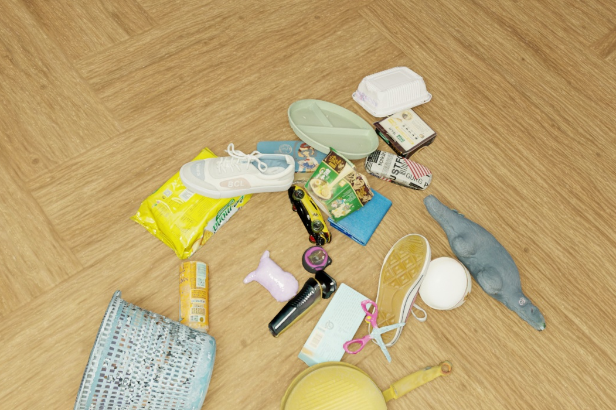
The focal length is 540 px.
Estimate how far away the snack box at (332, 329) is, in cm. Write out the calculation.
Opposite edges: (355, 290), (311, 366)
True size ~ 17.6 cm
Size in pixels = sqrt((355 - 311)**2 + (366 - 290)**2) = 88 px
Distance from the camera = focal length * true size / size in pixels = 540 * 17.6 / 88 = 108.0 cm
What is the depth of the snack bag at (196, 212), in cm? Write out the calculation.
Opposite edges: (182, 259), (247, 194)
True size ~ 19.9 cm
Size in pixels = sqrt((247 - 182)**2 + (259 - 194)**2) = 92 px
Distance from the camera = focal length * true size / size in pixels = 540 * 19.9 / 92 = 116.8 cm
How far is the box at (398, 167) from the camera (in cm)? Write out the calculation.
Opposite edges: (365, 159), (431, 181)
True size ~ 16.4 cm
Size in pixels = sqrt((431 - 365)**2 + (181 - 159)**2) = 70 px
Distance from the camera = focal length * true size / size in pixels = 540 * 16.4 / 70 = 126.5 cm
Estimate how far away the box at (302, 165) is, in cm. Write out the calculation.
Opposite edges: (260, 141), (309, 178)
True size ~ 14.3 cm
Size in pixels = sqrt((309 - 260)**2 + (178 - 141)**2) = 61 px
Distance from the camera = focal length * true size / size in pixels = 540 * 14.3 / 61 = 126.6 cm
